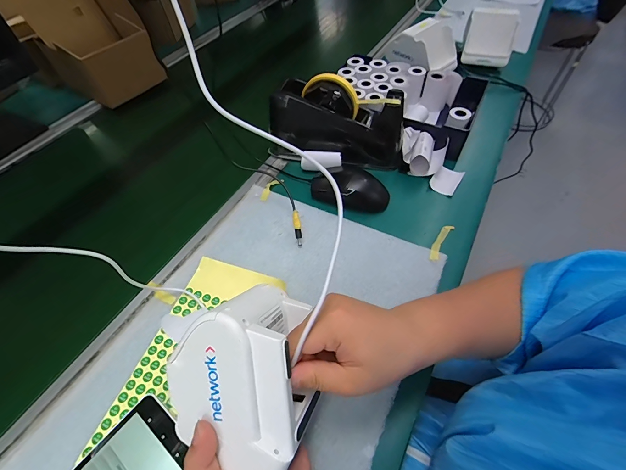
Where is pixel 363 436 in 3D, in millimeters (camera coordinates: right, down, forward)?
(46, 183, 284)

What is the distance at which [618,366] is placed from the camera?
19.2 centimetres

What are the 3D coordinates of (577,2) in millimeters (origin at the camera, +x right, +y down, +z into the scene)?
(934, -822, 1104)

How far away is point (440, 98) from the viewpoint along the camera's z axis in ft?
1.86

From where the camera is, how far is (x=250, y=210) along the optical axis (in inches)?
17.58

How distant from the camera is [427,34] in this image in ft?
1.88

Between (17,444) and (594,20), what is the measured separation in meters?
1.97

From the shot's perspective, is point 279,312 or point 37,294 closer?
point 279,312

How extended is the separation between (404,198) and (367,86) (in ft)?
0.71

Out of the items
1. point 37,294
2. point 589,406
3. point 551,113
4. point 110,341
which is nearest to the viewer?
point 589,406

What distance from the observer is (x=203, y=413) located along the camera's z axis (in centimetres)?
20.9

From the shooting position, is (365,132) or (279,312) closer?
(279,312)

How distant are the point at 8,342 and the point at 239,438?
66.5cm

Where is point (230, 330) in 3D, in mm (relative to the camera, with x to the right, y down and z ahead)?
(-53, 61, 201)

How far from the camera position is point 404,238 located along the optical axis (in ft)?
1.36

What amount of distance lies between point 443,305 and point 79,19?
33.05 inches

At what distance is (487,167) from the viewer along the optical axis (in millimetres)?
492

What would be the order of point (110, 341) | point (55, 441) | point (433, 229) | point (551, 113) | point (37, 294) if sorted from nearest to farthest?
point (55, 441)
point (110, 341)
point (433, 229)
point (37, 294)
point (551, 113)

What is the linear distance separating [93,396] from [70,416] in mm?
24

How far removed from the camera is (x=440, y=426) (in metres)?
0.32

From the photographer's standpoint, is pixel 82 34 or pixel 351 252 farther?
pixel 82 34

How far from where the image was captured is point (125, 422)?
0.29 metres

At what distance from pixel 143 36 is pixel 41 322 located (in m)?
0.61
